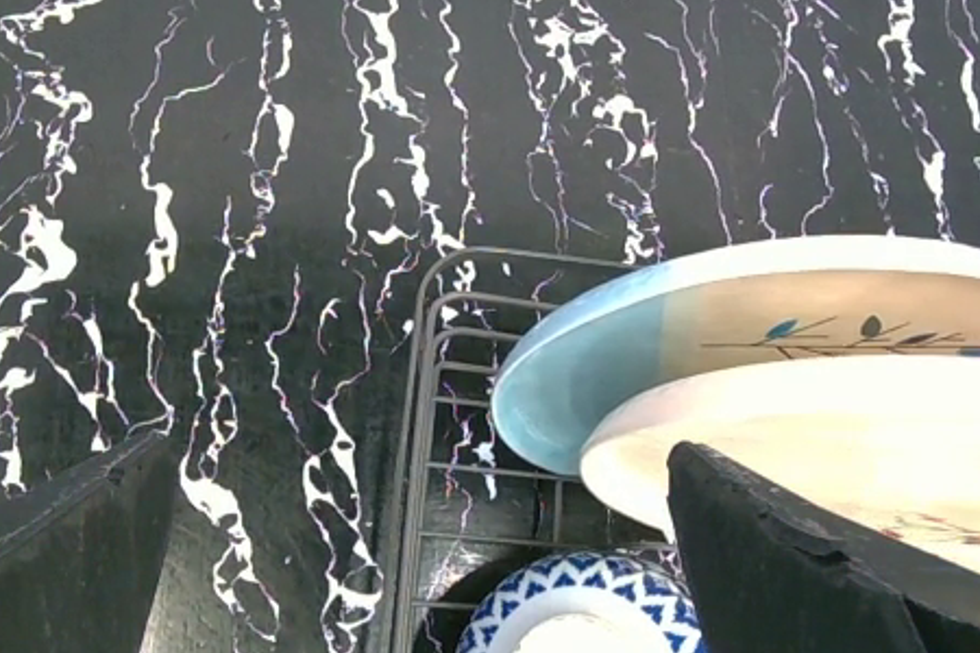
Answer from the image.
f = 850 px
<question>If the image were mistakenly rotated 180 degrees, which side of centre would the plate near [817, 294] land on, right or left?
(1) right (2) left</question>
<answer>2</answer>
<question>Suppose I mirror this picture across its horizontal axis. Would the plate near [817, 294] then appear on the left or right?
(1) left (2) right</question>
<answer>2</answer>
